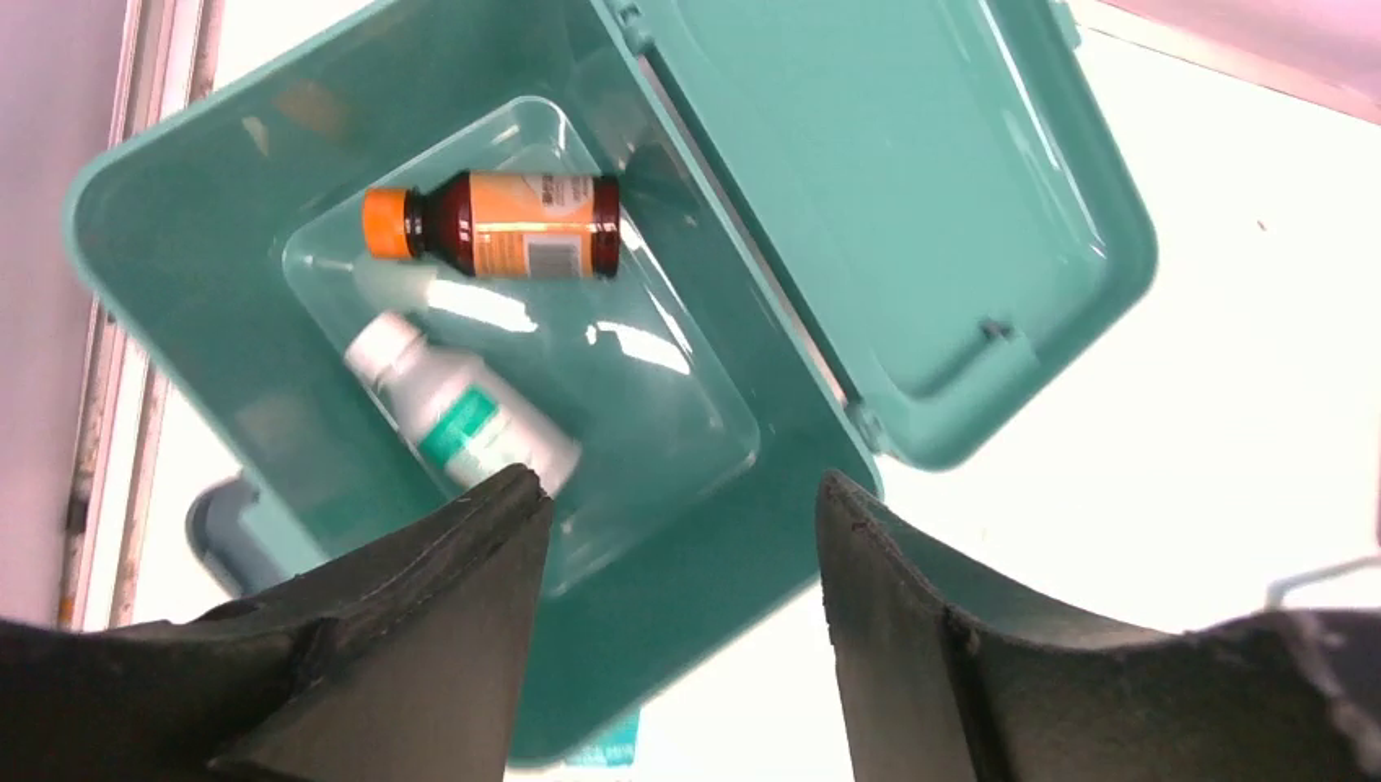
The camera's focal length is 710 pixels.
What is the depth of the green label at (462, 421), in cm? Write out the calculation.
Real size: about 3.5 cm
Edges: (427, 458), (487, 396)
Size in the image = sqrt((487 - 427)^2 + (458 - 396)^2) = 86 px
Distance = focal length * real size / size in the image = 710 * 3.5 / 86 = 28.9 cm
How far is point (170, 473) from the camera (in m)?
0.306
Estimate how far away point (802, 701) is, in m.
0.376
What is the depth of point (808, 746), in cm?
38.0
